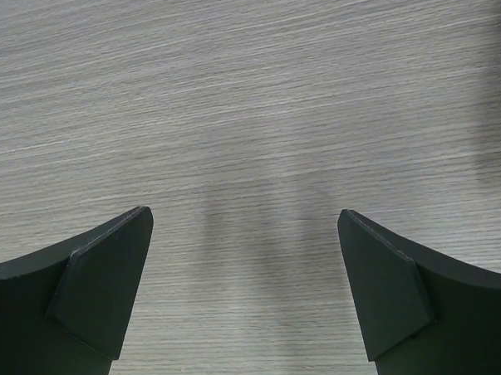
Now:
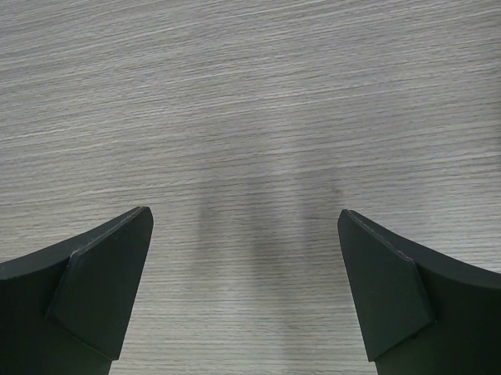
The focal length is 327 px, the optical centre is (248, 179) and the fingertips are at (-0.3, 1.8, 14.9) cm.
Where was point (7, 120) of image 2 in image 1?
[9, 134]
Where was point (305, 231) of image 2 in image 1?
[293, 232]
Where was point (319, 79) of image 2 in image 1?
[303, 88]
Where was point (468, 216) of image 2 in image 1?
[446, 213]
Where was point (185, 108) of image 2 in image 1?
[178, 118]
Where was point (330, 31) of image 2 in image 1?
[312, 44]
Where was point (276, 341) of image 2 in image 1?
[267, 338]
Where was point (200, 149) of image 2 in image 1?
[193, 157]
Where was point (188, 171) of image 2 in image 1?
[181, 177]
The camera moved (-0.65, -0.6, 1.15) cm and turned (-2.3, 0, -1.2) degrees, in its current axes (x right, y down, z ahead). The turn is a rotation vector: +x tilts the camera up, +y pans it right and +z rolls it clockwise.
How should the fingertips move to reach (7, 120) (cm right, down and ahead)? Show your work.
In image 1: (9, 134)
Lens distortion: small
Without the rotation = (9, 134) rotated by (2.3, 0, 1.2) degrees = (9, 115)
Disparity in y = 115 − 120 = -5 px, too small to triangulate
Depth ≈ 26.2 cm
Right of the camera ≈ -19.7 cm
Down from the camera ≈ -4.8 cm
From the fingertips = (right, down, depth) − fingertips = (-19.7, -4.8, 26.2) − (-0.3, 1.8, 14.9) = (-19.4, -6.6, 11.3) cm
Between the fingers? no
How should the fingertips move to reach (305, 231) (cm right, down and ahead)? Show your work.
In image 1: (293, 232)
Lens distortion: small
Without the rotation = (293, 232) rotated by (2.3, 0, 1.2) degrees = (292, 220)
Disparity in x = 292 − 305 = -13 px
Pixels from centre = 292 − 248 = 44 px
Depth = (focal length × move right − pixels from centre × move ahead) / disparity = (327 × (-0.65) − 44 × 1.15) / (-13) = (-212.55 − 50.6) / (-13) = -263.15 / (-13) = 20.2 cm
Right of the camera = (x − centre x) × depth / focal length = (305 − 248) × 20.2 / 327 = 3.5 cm
Down from the camera = (y − centre y) × depth / focal length = (231 − 179) × 20.2 / 327 = 3.2 cm
From the fingertips = (right, down, depth) − fingertips = (3.5, 3.2, 20.2) − (-0.3, 1.8, 14.9) = (3.8, 1.4, 5.3) cm
Between the fingers? no
